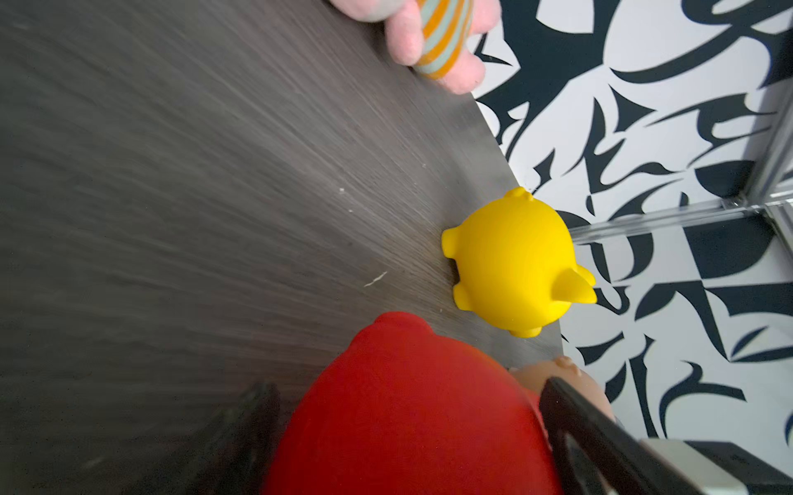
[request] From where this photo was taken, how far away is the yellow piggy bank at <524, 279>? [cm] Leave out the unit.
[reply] 21.4
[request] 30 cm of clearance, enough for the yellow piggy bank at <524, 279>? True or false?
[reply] True
